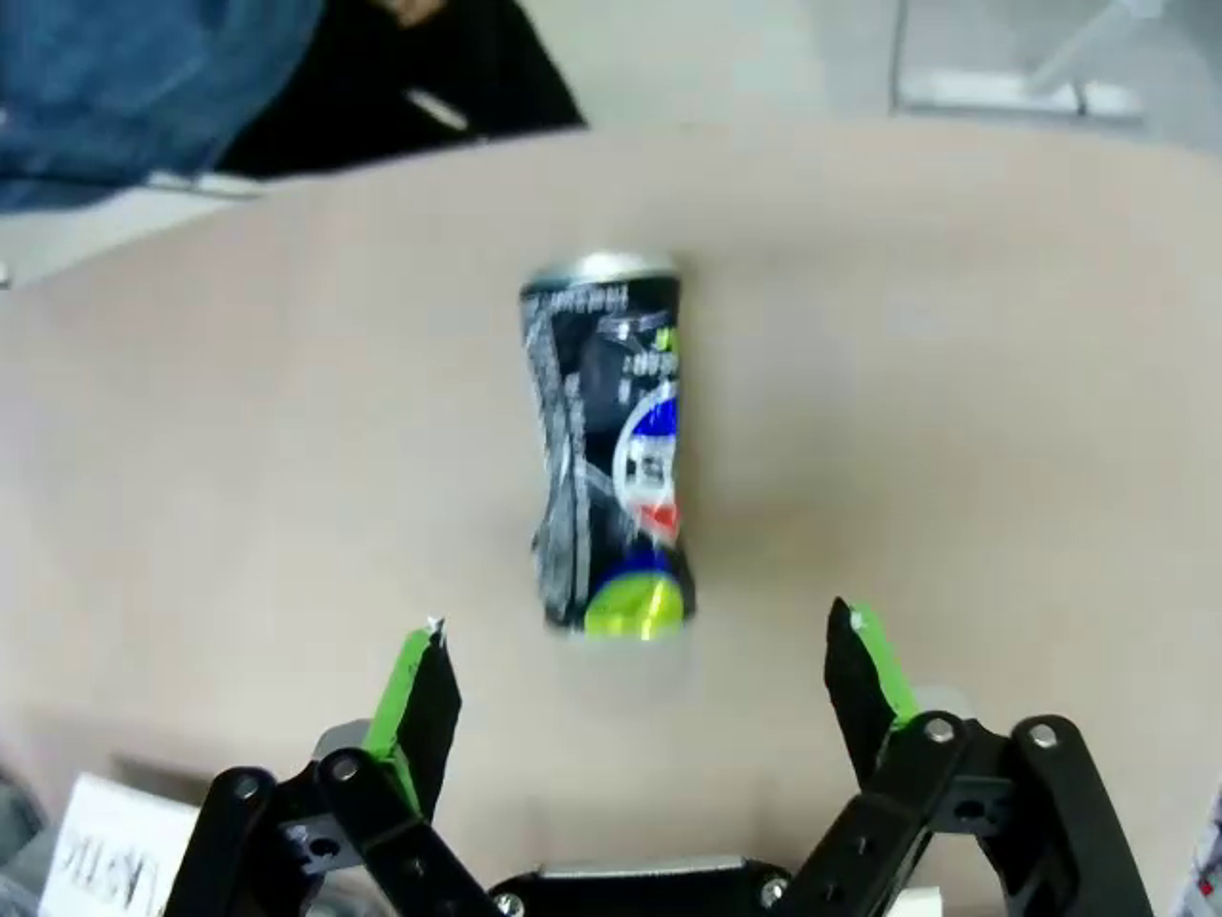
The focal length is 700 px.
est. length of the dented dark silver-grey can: 111mm.
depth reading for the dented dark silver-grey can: 201mm.
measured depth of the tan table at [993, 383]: 217mm.
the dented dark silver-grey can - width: 39mm.
